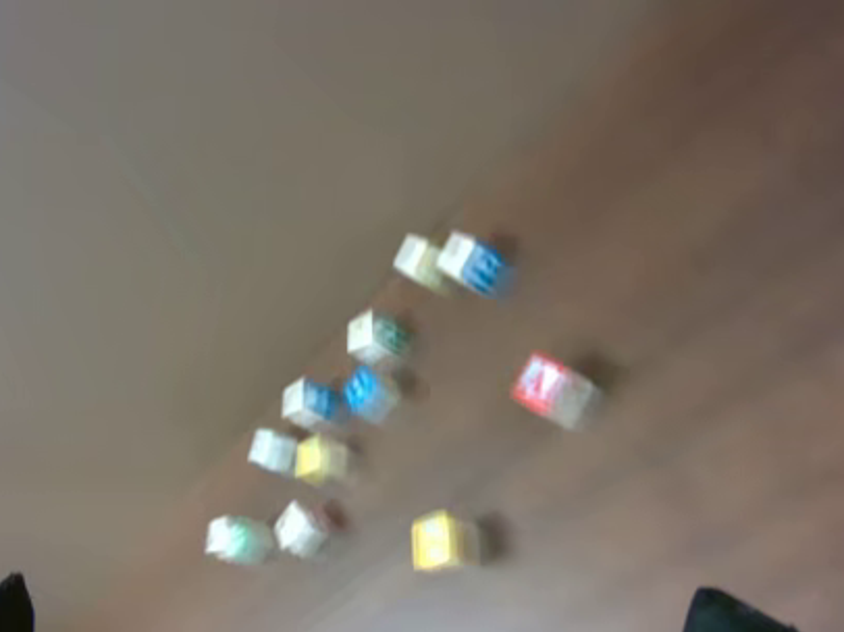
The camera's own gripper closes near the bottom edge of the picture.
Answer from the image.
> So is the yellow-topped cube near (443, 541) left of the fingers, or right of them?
Horizontally, the yellow-topped cube near (443, 541) is offset from the gripper to the right.
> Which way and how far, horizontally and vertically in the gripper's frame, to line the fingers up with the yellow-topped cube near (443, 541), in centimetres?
To center the yellow-topped cube near (443, 541) on the tool axis, the gripper moves 5.1 cm to the right and 19.3 cm down.
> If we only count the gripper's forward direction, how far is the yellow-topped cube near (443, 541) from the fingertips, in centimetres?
The axial distance from the jaws to the yellow-topped cube near (443, 541) is 25.9 cm.
